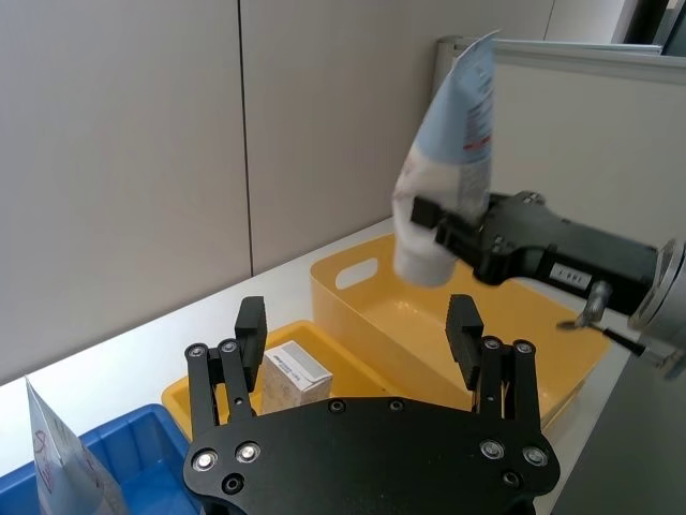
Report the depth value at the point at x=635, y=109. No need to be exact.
61 cm

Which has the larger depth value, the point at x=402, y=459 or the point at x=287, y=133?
the point at x=287, y=133

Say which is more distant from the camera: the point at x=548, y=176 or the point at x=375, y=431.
the point at x=548, y=176

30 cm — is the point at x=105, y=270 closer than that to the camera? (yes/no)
no

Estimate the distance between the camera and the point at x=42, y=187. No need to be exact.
40 cm

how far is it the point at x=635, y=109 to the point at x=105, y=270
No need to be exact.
75 cm

